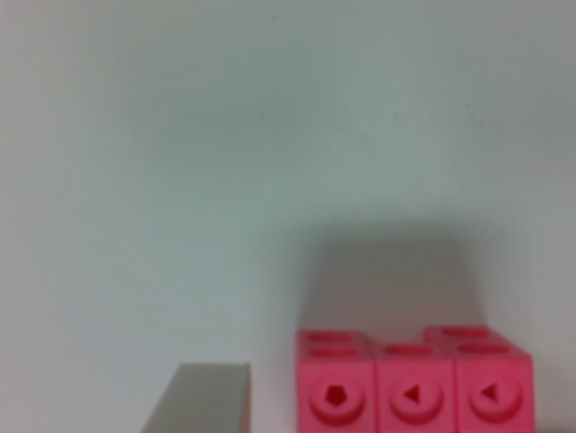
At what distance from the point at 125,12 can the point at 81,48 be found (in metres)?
0.017

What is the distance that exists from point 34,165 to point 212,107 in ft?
0.184

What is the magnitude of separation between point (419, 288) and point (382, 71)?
66 millimetres

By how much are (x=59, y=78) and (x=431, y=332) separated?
133mm

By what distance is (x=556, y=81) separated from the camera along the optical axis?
0.216 metres

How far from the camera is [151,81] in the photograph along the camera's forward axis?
21.5cm

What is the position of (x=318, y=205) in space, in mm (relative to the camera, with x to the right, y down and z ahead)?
(9, -3, 217)

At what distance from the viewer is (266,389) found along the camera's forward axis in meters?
0.219

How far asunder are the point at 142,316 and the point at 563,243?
0.128 metres

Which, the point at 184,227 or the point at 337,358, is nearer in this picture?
the point at 337,358

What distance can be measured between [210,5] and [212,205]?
0.060m

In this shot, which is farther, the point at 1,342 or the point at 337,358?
the point at 1,342

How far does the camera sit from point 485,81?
216 millimetres

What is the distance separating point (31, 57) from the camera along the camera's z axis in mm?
215

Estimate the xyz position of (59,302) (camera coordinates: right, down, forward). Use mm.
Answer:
(-68, 26, 217)

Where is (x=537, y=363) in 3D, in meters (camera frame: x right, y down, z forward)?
(0.075, 0.044, 0.219)

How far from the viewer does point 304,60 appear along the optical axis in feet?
0.707

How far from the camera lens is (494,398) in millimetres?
185

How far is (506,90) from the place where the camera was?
216 mm

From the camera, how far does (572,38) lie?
8.51 inches
